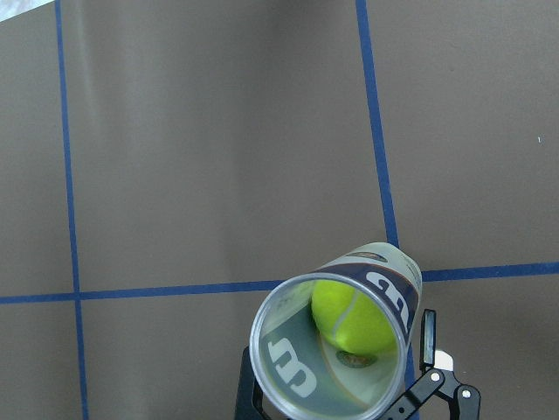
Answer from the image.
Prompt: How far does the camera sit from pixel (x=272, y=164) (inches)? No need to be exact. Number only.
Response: 17

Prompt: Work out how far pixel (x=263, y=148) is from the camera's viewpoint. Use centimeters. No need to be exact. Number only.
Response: 44

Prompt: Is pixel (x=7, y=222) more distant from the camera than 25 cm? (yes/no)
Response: Yes.

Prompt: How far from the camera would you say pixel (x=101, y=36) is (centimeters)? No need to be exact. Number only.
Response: 52

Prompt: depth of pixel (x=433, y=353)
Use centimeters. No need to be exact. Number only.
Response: 23

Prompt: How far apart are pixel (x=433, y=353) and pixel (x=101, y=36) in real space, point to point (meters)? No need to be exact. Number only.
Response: 0.53

